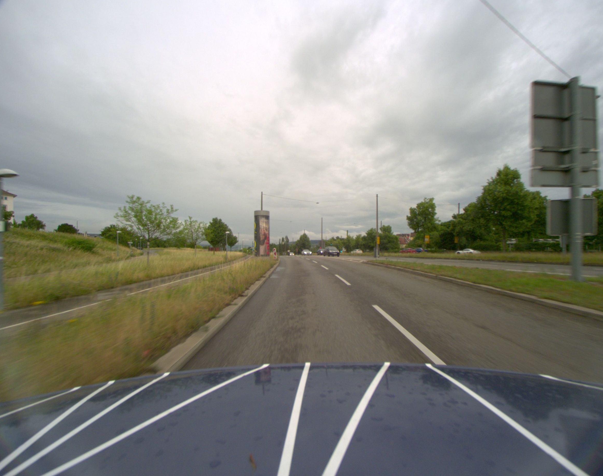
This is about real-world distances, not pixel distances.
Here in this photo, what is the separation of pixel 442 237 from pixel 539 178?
55.2 metres

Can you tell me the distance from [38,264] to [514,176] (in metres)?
41.1

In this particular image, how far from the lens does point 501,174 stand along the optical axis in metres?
24.3

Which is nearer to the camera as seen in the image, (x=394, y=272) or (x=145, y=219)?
(x=394, y=272)

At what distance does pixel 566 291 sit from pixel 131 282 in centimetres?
1649

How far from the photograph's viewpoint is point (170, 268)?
16.3m

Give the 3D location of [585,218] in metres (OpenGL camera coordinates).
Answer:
(7.69, 0.52, -6.13)

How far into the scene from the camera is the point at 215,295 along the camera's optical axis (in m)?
6.89

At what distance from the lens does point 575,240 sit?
6003mm

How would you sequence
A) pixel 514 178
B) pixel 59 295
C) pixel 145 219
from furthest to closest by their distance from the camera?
1. pixel 514 178
2. pixel 145 219
3. pixel 59 295

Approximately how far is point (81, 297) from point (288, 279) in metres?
8.08

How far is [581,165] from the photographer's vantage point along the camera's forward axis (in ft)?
20.2

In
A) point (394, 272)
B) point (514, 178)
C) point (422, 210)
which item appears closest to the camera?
point (394, 272)

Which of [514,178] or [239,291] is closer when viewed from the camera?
[239,291]

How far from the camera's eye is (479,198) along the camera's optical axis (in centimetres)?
2612

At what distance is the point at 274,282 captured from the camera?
10707 millimetres

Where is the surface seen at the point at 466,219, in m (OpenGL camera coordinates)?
(34.75, 3.90, -48.43)

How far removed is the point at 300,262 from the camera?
2240cm

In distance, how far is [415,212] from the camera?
3423 centimetres

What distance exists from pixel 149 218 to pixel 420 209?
3254cm

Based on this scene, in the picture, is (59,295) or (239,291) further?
(59,295)

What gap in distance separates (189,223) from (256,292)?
25300 mm

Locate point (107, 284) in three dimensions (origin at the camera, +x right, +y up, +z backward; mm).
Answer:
(-8596, -2074, -10664)
